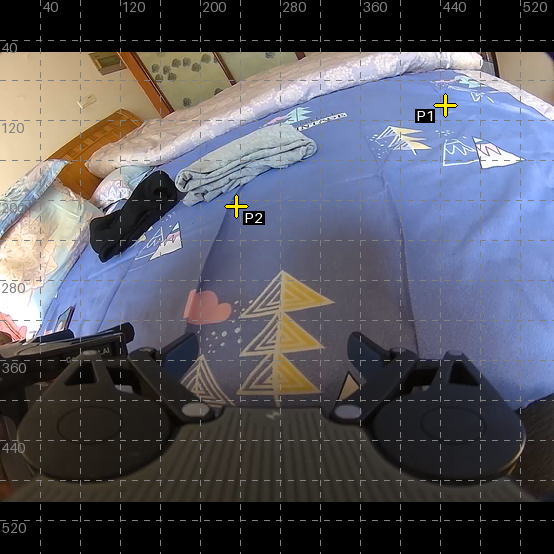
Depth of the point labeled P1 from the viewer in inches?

14.9 inches

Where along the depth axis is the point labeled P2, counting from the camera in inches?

16.8 inches

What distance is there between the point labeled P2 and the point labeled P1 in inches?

20.2 inches

